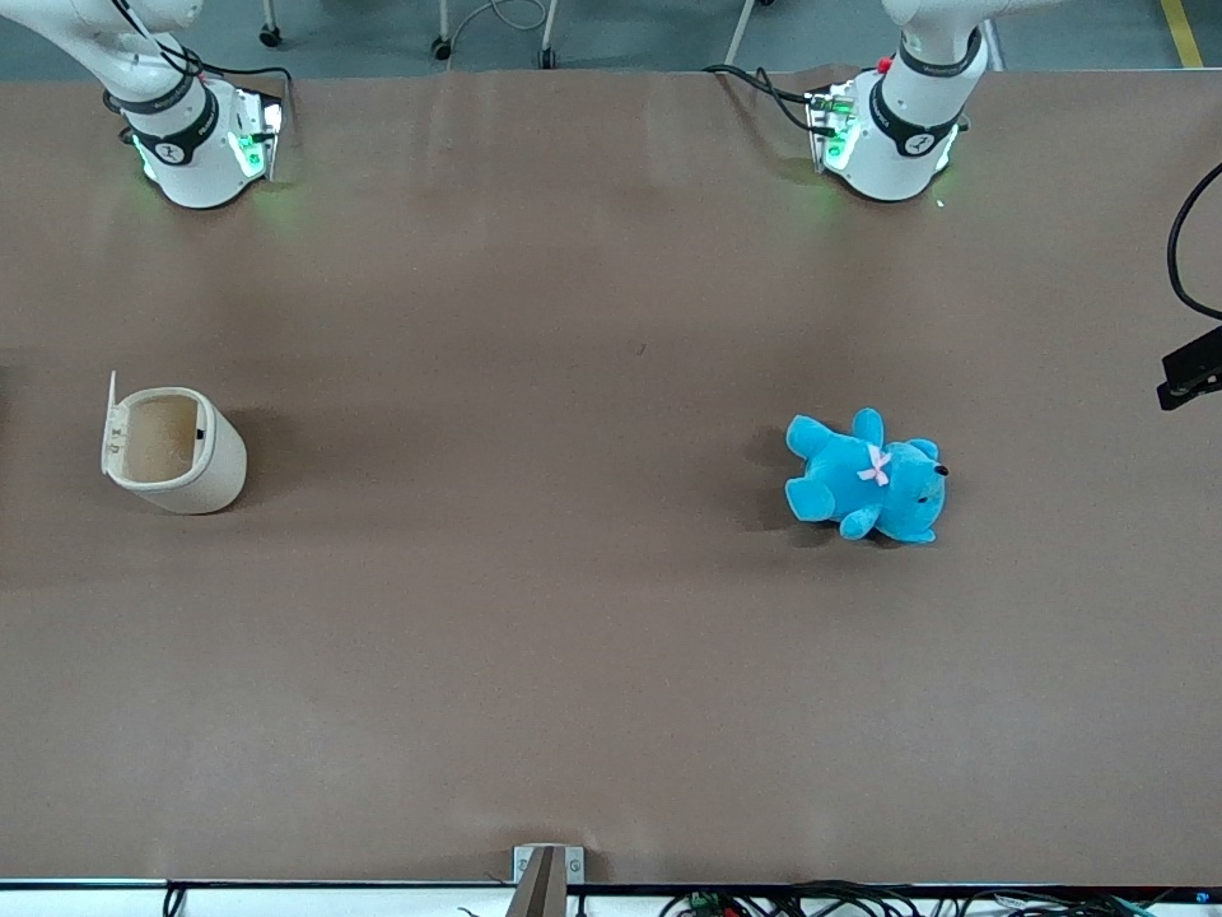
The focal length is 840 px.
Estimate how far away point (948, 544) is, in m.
1.084
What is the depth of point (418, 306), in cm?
122.6
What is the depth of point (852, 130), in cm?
125.7
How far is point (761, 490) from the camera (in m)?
1.111
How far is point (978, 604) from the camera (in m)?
1.056
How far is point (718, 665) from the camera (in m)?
1.039
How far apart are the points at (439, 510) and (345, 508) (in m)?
0.126
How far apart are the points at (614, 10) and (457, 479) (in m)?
1.948
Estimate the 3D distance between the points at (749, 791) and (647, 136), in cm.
95.3
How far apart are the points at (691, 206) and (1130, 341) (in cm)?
64.8
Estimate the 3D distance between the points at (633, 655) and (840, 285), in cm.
61.9
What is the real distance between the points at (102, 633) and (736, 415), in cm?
87.8
